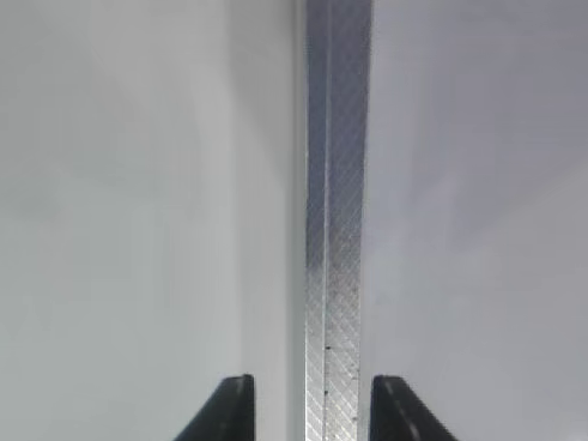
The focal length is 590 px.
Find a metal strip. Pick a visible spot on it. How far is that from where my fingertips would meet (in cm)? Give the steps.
Where the fingertips would meet: at (316, 440), depth: about 12.0 cm
Metal strip: at (339, 22), depth: about 15.8 cm
Ahead = object depth - fingertip depth = 15.8 - 12.0 = 3.8 cm
Right of the fingertips: about 0.7 cm
Down from the fingertips: about -10.0 cm
Straight-line distance = sqrt(ahead^2 + right^2 + down^2) = sqrt(3.8^2 + 0.7^2 + (-10.0)^2) = 10.7 cm
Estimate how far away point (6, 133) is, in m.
0.153
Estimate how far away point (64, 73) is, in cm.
15.1
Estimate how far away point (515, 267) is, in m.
0.191
